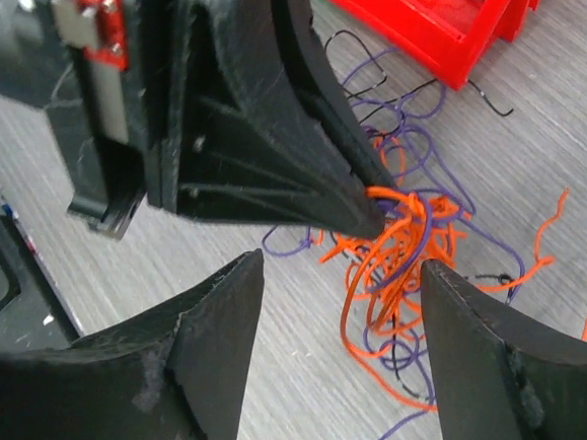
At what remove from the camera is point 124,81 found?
95 millimetres

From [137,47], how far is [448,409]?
0.105 metres

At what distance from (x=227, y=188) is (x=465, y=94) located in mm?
188

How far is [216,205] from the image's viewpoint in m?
0.163

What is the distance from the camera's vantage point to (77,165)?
0.124 m

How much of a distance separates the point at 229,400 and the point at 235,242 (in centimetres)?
19.5

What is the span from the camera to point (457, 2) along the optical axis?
273 mm

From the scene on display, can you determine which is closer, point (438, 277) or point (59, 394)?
point (59, 394)

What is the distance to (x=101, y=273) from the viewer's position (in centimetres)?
33.7

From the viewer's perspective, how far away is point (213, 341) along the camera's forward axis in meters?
0.099

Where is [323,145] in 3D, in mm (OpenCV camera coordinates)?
(10, -23, 135)

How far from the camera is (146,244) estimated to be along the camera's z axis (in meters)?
0.328

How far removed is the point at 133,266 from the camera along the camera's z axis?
12.95 inches

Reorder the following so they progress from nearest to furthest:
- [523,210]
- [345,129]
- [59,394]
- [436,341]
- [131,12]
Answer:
[59,394], [131,12], [436,341], [345,129], [523,210]

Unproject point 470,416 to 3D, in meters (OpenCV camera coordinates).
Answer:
(0.036, 0.040, 0.084)

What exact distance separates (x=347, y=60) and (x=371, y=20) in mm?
39

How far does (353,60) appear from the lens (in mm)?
295

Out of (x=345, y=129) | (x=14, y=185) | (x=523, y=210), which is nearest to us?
(x=345, y=129)

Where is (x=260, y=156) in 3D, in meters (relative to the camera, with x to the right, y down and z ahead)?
(-0.010, -0.020, 0.140)

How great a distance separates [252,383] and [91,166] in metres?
0.203

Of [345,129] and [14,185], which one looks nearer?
[345,129]

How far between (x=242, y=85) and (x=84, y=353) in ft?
0.192

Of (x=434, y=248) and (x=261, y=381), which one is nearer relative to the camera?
(x=434, y=248)
